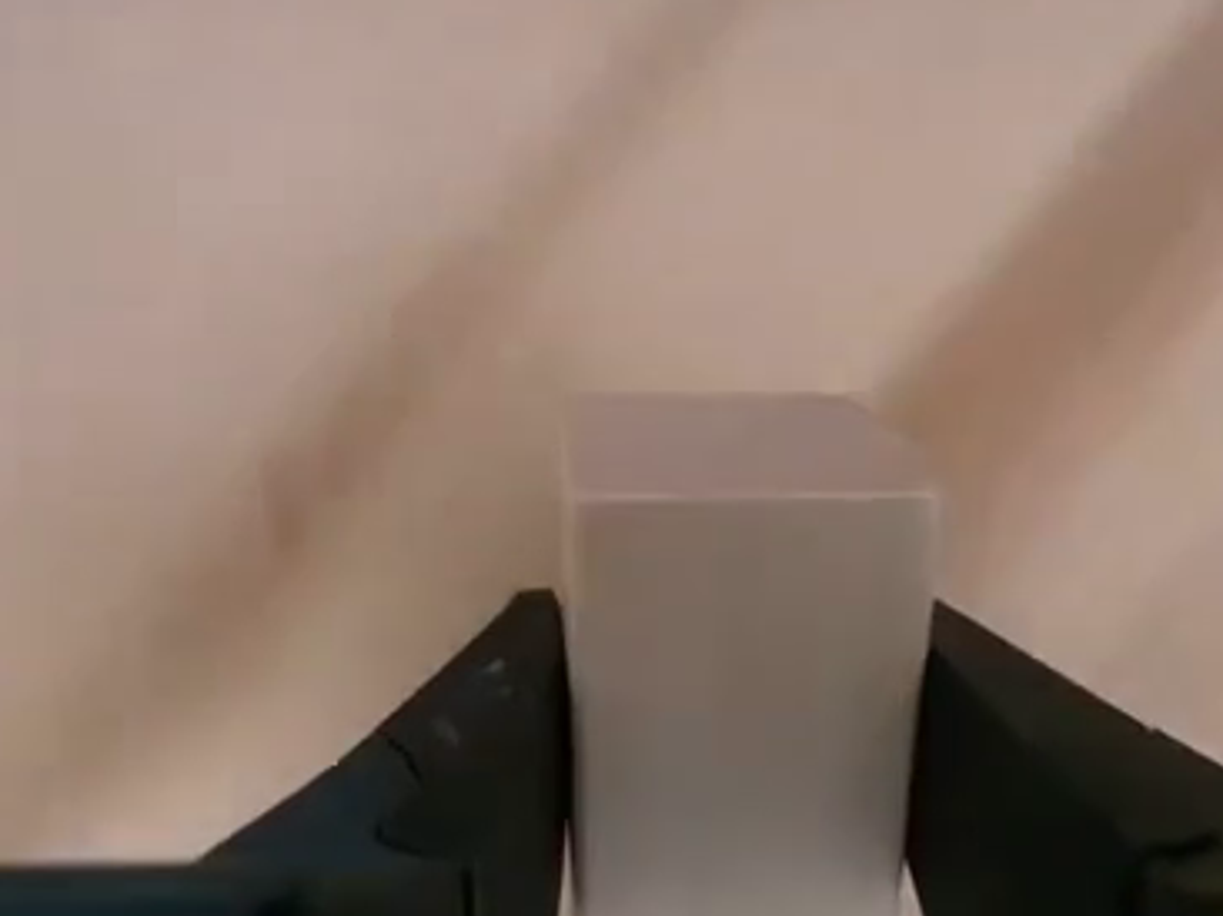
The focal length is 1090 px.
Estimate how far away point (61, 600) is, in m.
0.120
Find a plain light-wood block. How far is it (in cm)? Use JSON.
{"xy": [750, 496], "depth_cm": 8.2}
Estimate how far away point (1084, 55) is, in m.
0.132
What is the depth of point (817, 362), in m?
0.131
